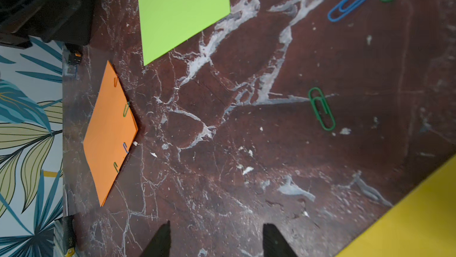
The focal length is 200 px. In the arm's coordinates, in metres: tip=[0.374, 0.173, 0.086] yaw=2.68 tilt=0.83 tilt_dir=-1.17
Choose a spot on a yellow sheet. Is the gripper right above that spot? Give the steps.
Yellow sheet: pixel (429, 222)
Going straight down, the gripper lands at: (279, 195)
Error right in the picture ≈ 0.079 m
Error up in the picture ≈ 0.003 m
Picture right, in the arm's axes = (cos(yaw), sin(yaw)) = (cos(2.68), sin(2.68)) = (-0.895, 0.445)
Picture up, in the arm's axes = (-sin(yaw), cos(yaw)) = (-0.445, -0.895)
Move = error right * picture right + error up * picture up = 0.079 * (-0.895, 0.445) + 0.003 * (-0.445, -0.895) = (-0.072, 0.032) m
Goal = tip + move = (0.374, 0.173) + (-0.072, 0.032) = (0.302, 0.205) m
Distance to move = sqrt((-0.072)^2 + 0.032^2) = 0.079 m
Lined up (within 0.02 m)? 0.079 >= 0.02, so no
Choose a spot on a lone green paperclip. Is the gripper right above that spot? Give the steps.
Lone green paperclip: pixel (322, 108)
Going straight down, the gripper lands at: (279, 195)
Error right in the picture ≈ 0.031 m
Error up in the picture ≈ 0.060 m
Picture right, in the arm's axes = (cos(yaw), sin(yaw)) = (cos(2.68), sin(2.68)) = (-0.895, 0.445)
Picture up, in the arm's axes = (-sin(yaw), cos(yaw)) = (-0.445, -0.895)
Move = error right * picture right + error up * picture up = 0.031 * (-0.895, 0.445) + 0.060 * (-0.445, -0.895) = (-0.054, -0.040) m
Goal = tip + move = (0.374, 0.173) + (-0.054, -0.040) = (0.320, 0.133) m
Distance to move = sqrt((-0.054)^2 + (-0.040)^2) = 0.067 m
Lined up (within 0.02 m)? 0.067 >= 0.02, so no
